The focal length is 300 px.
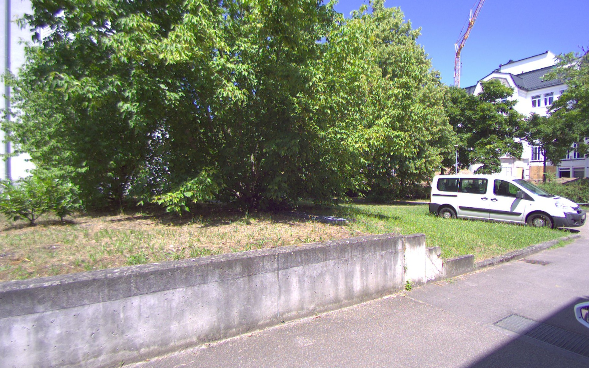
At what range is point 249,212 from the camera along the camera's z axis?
6574 millimetres

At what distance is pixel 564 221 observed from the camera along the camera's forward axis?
963 centimetres

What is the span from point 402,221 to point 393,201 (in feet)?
47.6

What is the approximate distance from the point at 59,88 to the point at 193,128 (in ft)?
9.86

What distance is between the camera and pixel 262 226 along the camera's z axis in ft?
16.0

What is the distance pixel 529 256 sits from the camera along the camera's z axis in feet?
21.6

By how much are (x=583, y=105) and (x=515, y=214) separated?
1037 inches

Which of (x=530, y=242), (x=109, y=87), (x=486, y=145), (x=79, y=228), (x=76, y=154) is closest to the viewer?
(x=79, y=228)

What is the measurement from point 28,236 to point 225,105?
3.15 meters

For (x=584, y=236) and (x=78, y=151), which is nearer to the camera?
(x=78, y=151)

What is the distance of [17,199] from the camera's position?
461cm

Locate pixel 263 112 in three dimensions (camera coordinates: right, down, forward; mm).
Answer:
(-725, -1552, 6585)

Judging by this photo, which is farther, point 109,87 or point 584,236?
point 584,236

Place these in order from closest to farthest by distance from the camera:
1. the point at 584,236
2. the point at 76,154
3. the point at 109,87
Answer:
1. the point at 109,87
2. the point at 76,154
3. the point at 584,236

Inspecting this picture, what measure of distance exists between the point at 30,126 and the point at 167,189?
3.94m

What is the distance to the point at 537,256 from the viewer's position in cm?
651

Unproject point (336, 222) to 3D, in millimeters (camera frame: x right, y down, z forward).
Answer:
(774, 668, 5812)

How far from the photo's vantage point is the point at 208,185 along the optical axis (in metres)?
5.16

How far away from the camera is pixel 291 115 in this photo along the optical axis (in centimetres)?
592

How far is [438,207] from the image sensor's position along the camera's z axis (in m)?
12.7

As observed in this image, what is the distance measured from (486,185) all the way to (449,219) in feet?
8.14

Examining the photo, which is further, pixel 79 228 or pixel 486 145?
pixel 486 145

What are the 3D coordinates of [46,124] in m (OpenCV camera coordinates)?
(-5.36, -1.28, 6.47)
